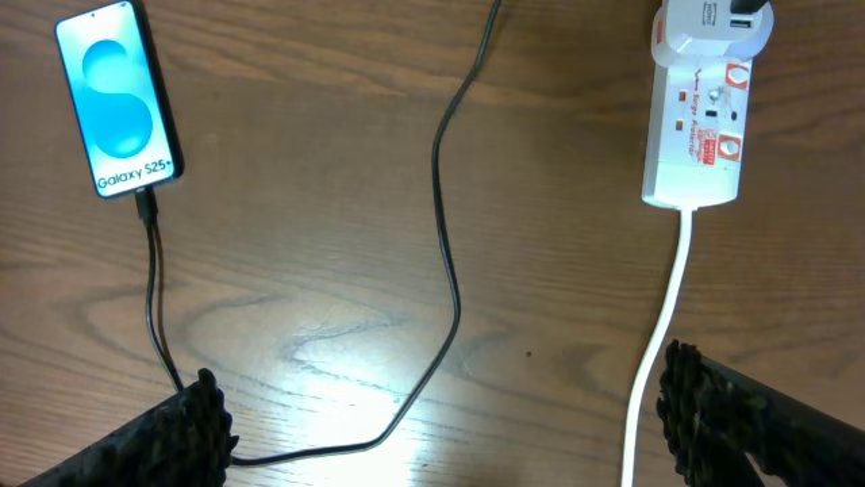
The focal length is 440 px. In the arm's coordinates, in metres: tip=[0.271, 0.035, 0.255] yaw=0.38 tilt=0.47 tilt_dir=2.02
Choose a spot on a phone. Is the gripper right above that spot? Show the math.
Phone: at (103, 38)
Spot straight below the gripper: (441, 299)
Offset right in the image ≈ -0.281 m
Offset up in the image ≈ 0.212 m
Image right, in the arm's axes = (cos(yaw), sin(yaw)) = (cos(0.38), sin(0.38)) = (0.929, 0.371)
Image up, in the arm's axes = (-sin(yaw), cos(yaw)) = (-0.371, 0.929)
Move = offset right × image right + offset up × image up = -0.281 × (0.929, 0.371) + 0.212 × (-0.371, 0.929) = (-0.340, 0.093) m
Goal = tip + move = (0.271, 0.035) + (-0.340, 0.093) = (-0.069, 0.128) m
Distance to move = √((-0.340)² + 0.093²) = 0.352 m
Lined up (within 0.02 m)? 0.352 ≥ 0.02, so no
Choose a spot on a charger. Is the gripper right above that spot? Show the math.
Charger: at (710, 34)
Spot straight below the gripper: (441, 299)
Offset right in the image ≈ 0.181 m
Offset up in the image ≈ 0.184 m
Image right, in the arm's axes = (cos(yaw), sin(yaw)) = (cos(0.38), sin(0.38)) = (0.929, 0.371)
Image up, in the arm's axes = (-sin(yaw), cos(yaw)) = (-0.371, 0.929)
Move = offset right × image right + offset up × image up = 0.181 × (0.929, 0.371) + 0.184 × (-0.371, 0.929) = (0.100, 0.238) m
Goal = tip + move = (0.271, 0.035) + (0.100, 0.238) = (0.371, 0.273) m
Distance to move = √(0.100² + 0.238²) = 0.258 m
Lined up (within 0.02 m)? 0.258 ≥ 0.02, so no
